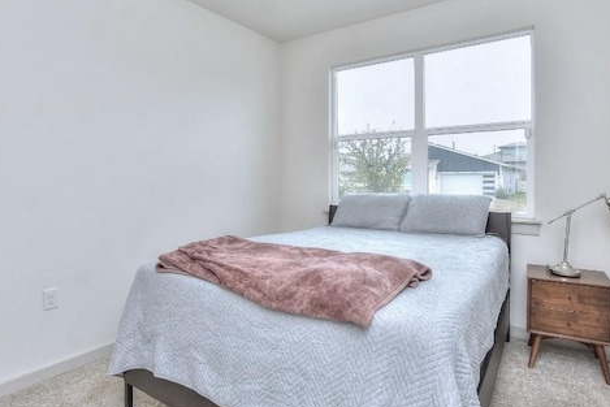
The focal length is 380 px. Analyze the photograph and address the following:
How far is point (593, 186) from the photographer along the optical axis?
245 cm

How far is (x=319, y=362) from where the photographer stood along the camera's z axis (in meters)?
1.16

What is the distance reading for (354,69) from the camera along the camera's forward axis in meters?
3.52

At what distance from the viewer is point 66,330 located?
227 cm

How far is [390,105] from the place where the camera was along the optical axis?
10.9ft

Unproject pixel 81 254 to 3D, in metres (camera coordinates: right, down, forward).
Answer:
(-1.36, 0.30, 2.31)

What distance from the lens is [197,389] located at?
1452 millimetres

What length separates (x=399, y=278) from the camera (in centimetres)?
136

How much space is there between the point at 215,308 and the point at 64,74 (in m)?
1.74

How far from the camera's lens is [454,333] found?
3.57 feet

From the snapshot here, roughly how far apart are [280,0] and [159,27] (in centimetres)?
94

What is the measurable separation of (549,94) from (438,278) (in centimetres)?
189

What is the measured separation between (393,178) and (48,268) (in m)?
2.57

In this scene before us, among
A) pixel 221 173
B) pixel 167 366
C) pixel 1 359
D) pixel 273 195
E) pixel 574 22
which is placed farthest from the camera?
pixel 273 195

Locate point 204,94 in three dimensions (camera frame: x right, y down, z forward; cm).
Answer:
(-82, -90, 306)

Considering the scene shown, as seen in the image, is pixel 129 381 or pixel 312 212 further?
pixel 312 212

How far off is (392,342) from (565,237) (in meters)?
2.06

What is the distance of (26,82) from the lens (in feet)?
6.62

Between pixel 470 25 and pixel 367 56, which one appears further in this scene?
pixel 367 56

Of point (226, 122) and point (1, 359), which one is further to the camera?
point (226, 122)

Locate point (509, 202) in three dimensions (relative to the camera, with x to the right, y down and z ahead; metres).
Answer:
(1.50, -0.01, 2.79)

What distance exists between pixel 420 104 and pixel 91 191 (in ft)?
8.32

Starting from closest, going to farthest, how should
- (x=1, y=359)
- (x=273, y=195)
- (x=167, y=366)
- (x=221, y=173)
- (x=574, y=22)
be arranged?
(x=167, y=366)
(x=1, y=359)
(x=574, y=22)
(x=221, y=173)
(x=273, y=195)
